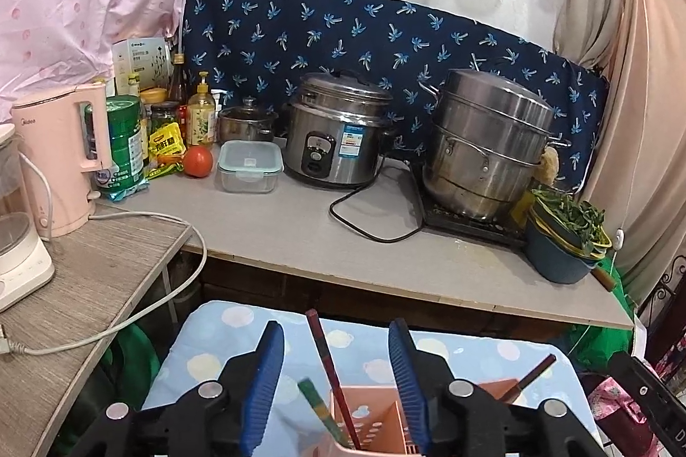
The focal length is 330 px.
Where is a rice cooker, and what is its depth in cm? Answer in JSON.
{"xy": [334, 133], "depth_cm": 69.9}
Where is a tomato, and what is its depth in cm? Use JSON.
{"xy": [198, 160], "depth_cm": 70.4}
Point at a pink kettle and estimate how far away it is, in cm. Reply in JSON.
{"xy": [65, 159], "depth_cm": 38.3}
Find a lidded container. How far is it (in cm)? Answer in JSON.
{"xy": [250, 167], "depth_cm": 67.1}
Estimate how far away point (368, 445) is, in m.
0.299
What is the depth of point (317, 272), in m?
0.531
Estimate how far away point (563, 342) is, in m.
0.788
